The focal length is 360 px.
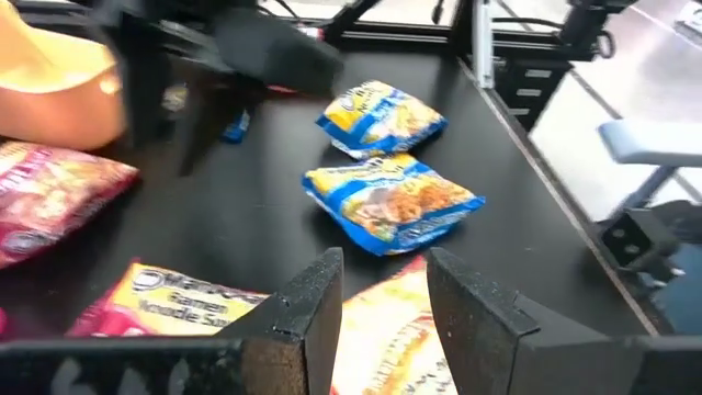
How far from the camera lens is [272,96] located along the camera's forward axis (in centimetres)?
45.9

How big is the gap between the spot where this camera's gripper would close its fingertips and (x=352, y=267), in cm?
20.0

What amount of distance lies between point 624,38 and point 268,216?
4082 millimetres

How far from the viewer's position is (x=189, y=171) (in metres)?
0.223

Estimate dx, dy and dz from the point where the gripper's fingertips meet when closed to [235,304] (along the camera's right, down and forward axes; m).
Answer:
(-0.090, 0.050, 0.128)

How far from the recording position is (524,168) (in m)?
0.423

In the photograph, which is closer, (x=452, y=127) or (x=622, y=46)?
(x=452, y=127)

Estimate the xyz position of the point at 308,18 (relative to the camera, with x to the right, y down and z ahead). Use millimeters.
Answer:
(-75, -304, 588)

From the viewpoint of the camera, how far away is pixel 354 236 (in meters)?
0.292

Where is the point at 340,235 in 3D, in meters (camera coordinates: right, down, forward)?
(-0.012, 0.032, 0.327)

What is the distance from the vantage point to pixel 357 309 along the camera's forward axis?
248 millimetres

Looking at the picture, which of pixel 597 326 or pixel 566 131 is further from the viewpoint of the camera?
pixel 566 131

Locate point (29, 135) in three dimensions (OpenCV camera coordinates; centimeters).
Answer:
(-31.1, -6.3, 33.6)

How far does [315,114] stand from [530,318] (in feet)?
1.342

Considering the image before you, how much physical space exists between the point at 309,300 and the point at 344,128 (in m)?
0.334

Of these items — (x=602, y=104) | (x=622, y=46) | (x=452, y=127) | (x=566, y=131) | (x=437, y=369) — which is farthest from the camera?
(x=622, y=46)

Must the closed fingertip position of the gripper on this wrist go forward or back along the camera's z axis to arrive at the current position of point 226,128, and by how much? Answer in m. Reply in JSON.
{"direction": "forward", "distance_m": 0.112}

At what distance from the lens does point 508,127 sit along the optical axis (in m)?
0.480

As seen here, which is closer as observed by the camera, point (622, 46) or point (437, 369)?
point (437, 369)

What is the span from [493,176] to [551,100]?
1.361 ft

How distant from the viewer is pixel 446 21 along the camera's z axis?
25.04 inches

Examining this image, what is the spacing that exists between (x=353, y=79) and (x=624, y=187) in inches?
73.64

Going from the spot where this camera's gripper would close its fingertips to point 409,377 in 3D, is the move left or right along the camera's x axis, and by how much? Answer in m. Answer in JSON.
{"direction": "right", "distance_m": 0.023}

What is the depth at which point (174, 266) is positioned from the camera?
285 mm

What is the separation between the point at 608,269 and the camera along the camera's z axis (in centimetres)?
33.5

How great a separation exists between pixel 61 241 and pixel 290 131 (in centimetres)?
23.8

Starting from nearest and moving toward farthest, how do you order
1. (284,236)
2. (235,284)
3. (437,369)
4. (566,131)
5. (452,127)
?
(437,369) → (235,284) → (284,236) → (452,127) → (566,131)
